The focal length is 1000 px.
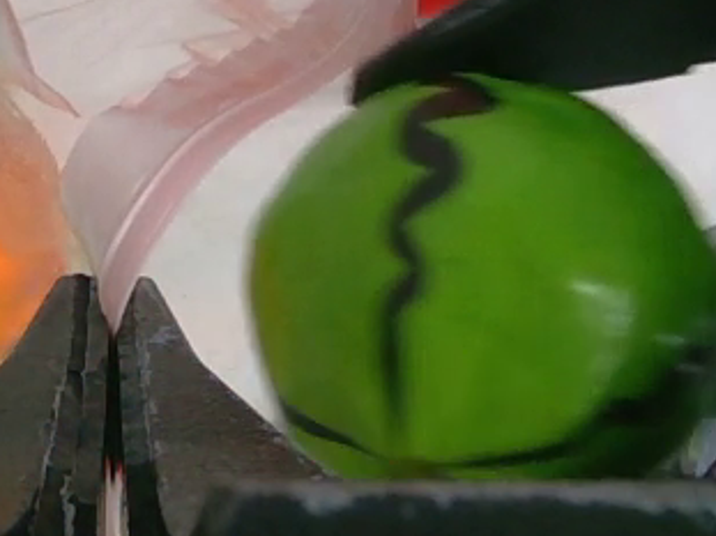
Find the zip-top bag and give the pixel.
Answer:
(219, 54)

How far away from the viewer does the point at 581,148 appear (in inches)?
6.48

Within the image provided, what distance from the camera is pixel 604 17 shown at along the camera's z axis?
0.186 m

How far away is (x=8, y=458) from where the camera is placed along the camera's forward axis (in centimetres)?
7.9

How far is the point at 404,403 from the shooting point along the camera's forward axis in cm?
15.6

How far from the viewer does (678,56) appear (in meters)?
0.205

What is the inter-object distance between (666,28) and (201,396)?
0.132 metres

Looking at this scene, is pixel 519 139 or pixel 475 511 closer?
pixel 475 511

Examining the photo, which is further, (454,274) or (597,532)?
(454,274)

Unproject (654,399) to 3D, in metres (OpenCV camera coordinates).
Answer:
(0.041, 0.018, 0.158)

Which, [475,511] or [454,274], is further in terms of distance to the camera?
[454,274]

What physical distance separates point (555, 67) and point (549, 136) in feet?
0.121

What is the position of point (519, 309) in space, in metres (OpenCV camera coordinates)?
(0.022, 0.005, 0.153)

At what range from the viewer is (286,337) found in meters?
0.170

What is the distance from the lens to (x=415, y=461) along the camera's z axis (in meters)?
0.156

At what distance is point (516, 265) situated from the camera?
154 millimetres

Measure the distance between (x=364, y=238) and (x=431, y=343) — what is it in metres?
0.020
